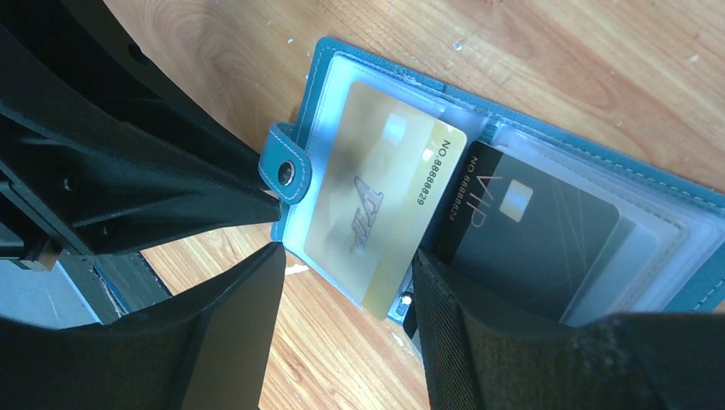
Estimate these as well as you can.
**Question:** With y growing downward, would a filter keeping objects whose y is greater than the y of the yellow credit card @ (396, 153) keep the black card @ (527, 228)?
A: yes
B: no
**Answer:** A: yes

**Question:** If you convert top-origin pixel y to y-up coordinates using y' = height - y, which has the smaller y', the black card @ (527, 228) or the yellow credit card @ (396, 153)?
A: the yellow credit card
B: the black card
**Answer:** B: the black card

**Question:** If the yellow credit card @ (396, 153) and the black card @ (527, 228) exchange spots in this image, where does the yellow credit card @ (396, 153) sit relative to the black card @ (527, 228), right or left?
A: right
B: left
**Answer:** A: right

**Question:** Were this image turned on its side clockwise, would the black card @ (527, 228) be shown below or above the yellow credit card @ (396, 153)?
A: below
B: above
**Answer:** A: below

